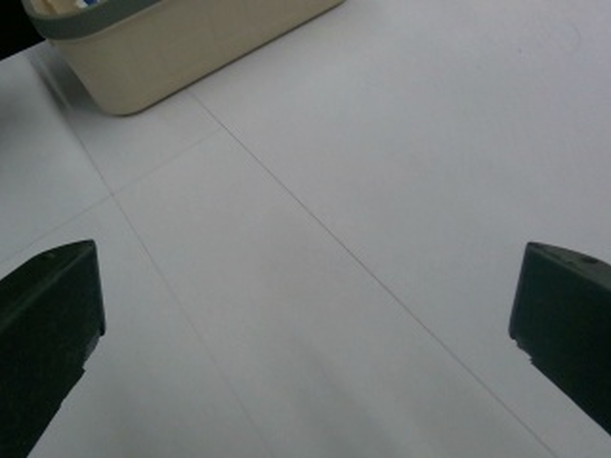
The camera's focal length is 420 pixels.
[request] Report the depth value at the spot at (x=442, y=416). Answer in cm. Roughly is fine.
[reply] 19 centimeters
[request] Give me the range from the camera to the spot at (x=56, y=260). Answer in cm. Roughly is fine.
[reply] 7 centimeters
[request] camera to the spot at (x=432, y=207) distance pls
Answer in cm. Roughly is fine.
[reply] 24 centimeters
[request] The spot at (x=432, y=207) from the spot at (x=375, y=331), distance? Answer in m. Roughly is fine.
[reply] 0.08 meters
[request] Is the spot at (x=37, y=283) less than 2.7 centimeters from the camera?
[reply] no
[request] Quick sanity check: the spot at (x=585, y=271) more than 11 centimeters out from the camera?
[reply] no
